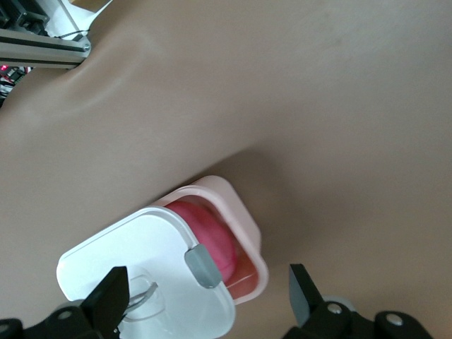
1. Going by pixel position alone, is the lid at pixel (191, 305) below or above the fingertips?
below
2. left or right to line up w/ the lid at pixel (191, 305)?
left
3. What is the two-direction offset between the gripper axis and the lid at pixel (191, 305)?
left: 34 mm; down: 131 mm
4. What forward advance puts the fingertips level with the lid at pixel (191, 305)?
167 mm
